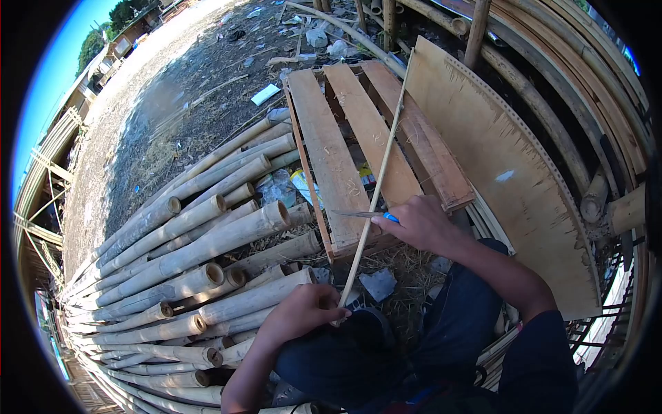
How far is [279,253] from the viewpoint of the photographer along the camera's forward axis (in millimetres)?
759

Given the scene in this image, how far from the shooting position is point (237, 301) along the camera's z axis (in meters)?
0.557

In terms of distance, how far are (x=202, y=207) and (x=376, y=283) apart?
0.725 m

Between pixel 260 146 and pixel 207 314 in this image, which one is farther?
pixel 260 146

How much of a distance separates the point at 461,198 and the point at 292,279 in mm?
495

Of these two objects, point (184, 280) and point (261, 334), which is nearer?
point (261, 334)

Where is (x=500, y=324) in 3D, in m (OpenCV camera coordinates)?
(0.646, 0.481, 0.553)

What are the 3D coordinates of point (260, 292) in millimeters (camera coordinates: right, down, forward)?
(-232, 262, 557)

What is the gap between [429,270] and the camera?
68.3 centimetres

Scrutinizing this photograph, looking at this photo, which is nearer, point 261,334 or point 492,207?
point 261,334

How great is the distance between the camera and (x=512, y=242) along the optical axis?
1.901ft

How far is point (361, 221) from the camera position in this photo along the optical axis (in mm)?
392

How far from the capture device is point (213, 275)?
1.900ft

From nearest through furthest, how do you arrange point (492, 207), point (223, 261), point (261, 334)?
point (261, 334) < point (492, 207) < point (223, 261)

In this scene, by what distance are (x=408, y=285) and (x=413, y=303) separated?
0.078 m

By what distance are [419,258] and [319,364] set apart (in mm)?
518

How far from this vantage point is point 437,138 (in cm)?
48.9

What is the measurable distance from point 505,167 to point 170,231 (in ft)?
4.561

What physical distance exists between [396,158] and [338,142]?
136mm

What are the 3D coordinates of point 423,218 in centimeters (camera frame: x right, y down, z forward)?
(13.2, 2.4, 31.1)

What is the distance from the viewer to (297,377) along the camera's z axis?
0.251 meters

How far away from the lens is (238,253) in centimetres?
87.5

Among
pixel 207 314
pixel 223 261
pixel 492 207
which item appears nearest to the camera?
pixel 207 314
